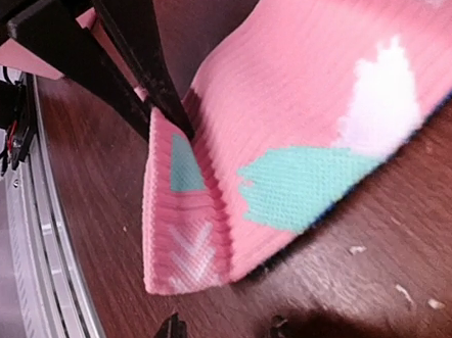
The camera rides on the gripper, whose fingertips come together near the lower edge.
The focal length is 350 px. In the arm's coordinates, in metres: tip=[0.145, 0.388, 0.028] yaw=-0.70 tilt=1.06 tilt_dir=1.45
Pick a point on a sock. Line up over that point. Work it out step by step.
Sock: at (380, 14)
Where the gripper would land: (260, 325)
Offset right in the image ≈ 0.060 m
Offset up in the image ≈ 0.085 m
Image right, in the arm's axes = (cos(yaw), sin(yaw)) = (cos(-0.70), sin(-0.70)) = (0.765, -0.644)
Image up, in the arm's axes = (-sin(yaw), cos(yaw)) = (0.644, 0.765)
Move = offset right × image right + offset up × image up = 0.060 × (0.765, -0.644) + 0.085 × (0.644, 0.765) = (0.101, 0.026) m
Goal = tip + move = (0.145, 0.388) + (0.101, 0.026) = (0.246, 0.414) m
Length of the move = √(0.101² + 0.026²) = 0.104 m
Lined up already (within 0.02 m)? 0.104 ≥ 0.02, so no
